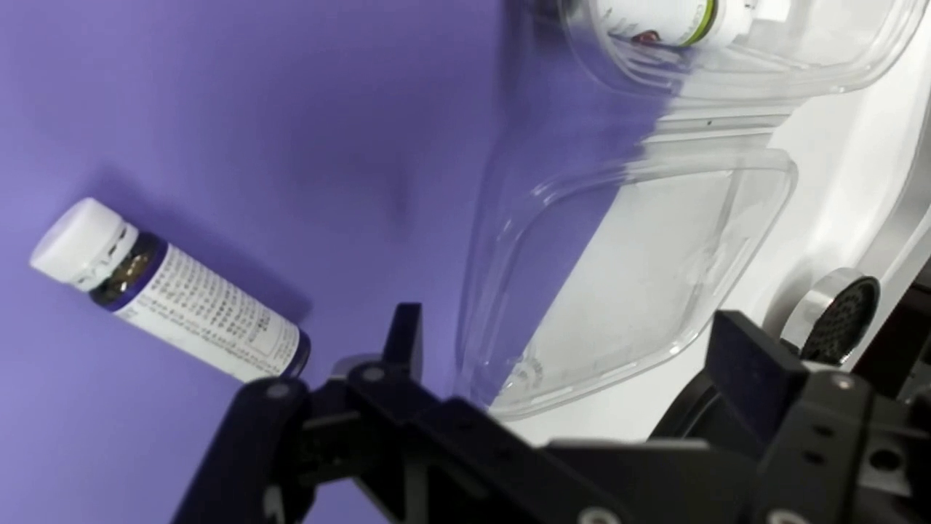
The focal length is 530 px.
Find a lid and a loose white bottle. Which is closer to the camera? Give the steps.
Lid: at (639, 262), depth ≈ 28.9 cm
Loose white bottle: at (211, 309), depth ≈ 15.5 cm
Depths: 15.5 < 28.9
Closer to the camera: loose white bottle
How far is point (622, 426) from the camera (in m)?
0.35
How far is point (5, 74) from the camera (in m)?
0.13
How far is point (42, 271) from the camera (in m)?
0.14
